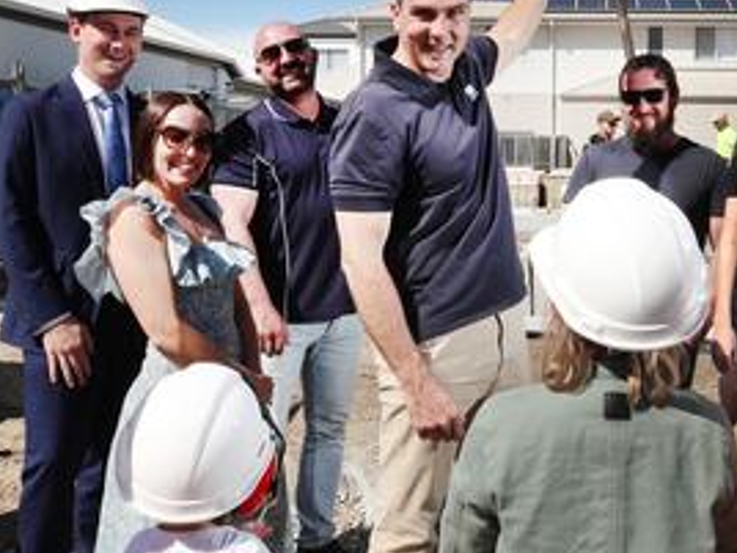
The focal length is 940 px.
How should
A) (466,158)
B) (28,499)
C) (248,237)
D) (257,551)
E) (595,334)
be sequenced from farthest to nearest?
(248,237)
(28,499)
(466,158)
(257,551)
(595,334)

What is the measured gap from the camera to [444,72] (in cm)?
270

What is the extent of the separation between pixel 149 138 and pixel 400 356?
1.12 m

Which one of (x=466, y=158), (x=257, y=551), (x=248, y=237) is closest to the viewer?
(x=257, y=551)

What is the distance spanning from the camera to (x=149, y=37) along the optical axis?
1899 cm

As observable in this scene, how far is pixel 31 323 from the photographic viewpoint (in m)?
3.16

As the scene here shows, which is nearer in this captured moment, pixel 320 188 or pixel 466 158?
pixel 466 158

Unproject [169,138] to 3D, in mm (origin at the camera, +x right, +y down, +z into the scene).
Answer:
(-605, -426, 2969)

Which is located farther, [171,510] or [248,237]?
[248,237]

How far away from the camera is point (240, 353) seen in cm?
312

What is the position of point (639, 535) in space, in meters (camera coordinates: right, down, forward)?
(0.49, 0.47, 1.67)

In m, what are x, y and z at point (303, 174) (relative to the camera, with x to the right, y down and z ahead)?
(-0.26, -0.43, 3.96)

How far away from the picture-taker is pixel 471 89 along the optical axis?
2828 mm

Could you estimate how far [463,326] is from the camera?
8.85 ft

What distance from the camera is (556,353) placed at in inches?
68.3

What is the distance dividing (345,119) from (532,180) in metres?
8.79

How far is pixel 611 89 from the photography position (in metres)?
32.1

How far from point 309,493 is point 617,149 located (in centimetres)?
209

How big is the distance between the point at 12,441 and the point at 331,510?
2.81 metres

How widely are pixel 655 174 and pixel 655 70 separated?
1.68 feet

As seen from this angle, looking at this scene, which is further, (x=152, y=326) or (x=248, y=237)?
(x=248, y=237)

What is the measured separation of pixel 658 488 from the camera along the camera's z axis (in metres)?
1.67

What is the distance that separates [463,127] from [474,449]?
118cm
